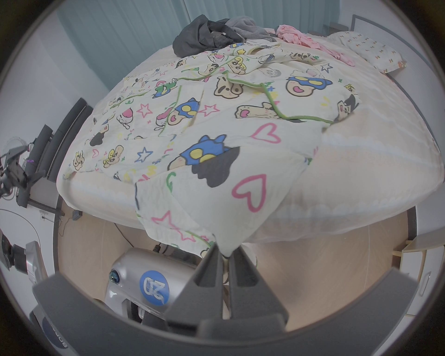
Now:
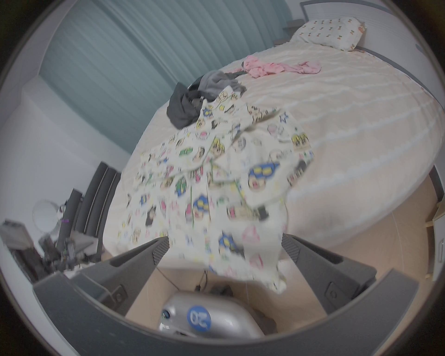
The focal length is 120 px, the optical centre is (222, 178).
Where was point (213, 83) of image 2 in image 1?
[243, 24]
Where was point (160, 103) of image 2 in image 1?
[166, 45]
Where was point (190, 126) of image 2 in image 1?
[201, 53]
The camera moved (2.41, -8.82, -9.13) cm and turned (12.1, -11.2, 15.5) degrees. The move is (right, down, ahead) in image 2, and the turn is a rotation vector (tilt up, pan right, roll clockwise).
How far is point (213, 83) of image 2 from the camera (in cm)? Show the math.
In image 1: (243, 24)
Lens distortion: too large to triangulate
Depth ≈ 40.5 cm
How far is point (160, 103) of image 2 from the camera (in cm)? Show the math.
In image 1: (166, 45)
Lens distortion: too large to triangulate
Depth ≈ 143.4 cm
